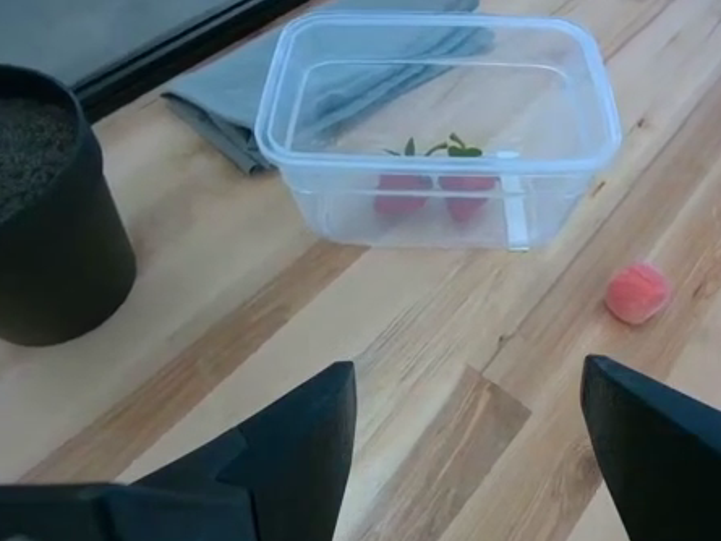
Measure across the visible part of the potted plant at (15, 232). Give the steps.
True size ≈ 13.5 cm
Edge pixels: (15, 67), (15, 342)
Size in the image = 342 − 67 = 275 px
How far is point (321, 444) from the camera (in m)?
0.081
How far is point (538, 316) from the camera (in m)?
0.292
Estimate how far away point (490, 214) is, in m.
0.275
